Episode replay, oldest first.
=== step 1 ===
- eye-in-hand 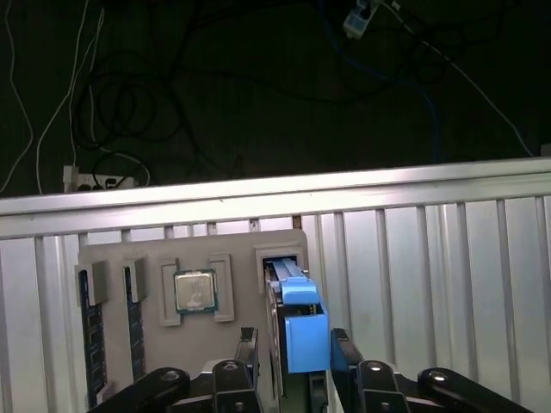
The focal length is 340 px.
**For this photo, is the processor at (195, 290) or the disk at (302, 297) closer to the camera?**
disk

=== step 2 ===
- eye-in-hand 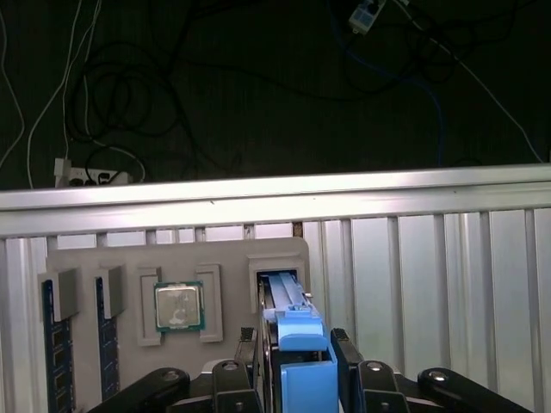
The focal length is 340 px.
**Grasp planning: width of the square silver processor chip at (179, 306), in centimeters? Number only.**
3.6

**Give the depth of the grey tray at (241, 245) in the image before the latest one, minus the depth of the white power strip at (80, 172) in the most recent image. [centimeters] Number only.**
-76.4

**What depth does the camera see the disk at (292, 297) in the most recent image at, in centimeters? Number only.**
17.8

